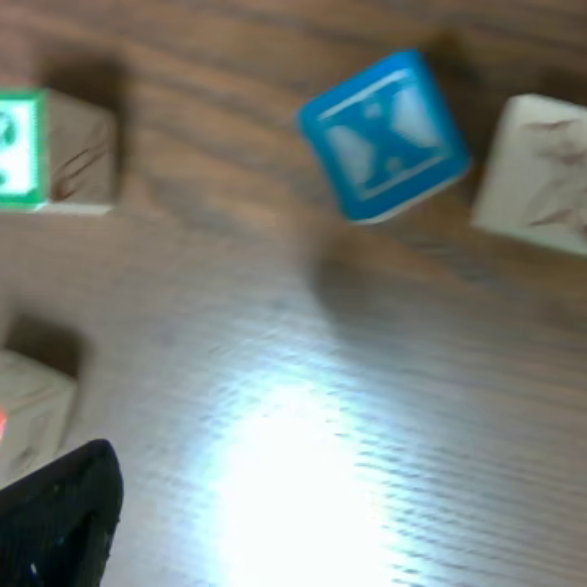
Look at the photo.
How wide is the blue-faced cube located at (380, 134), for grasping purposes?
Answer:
3.1 cm
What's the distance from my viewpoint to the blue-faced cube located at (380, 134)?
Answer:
12.0 cm
